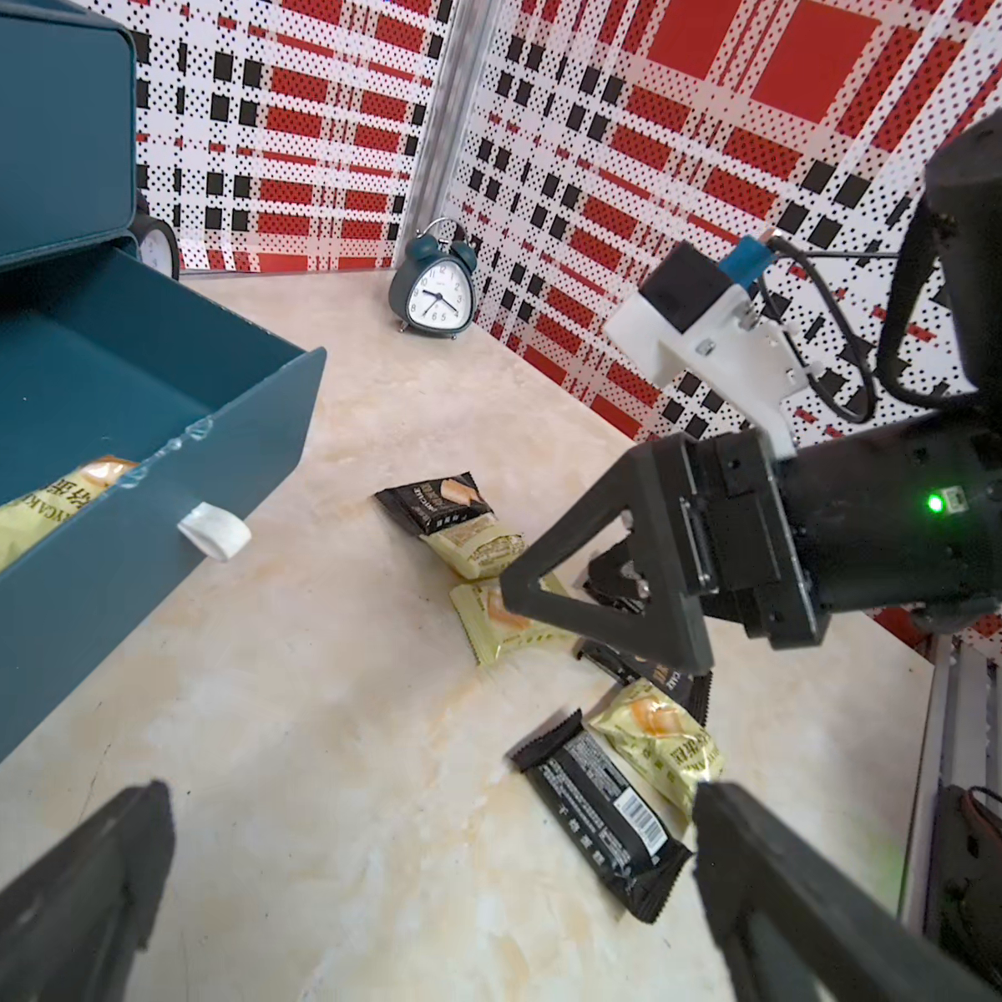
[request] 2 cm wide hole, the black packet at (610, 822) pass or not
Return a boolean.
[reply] False
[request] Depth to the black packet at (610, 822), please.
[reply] 27.8 cm
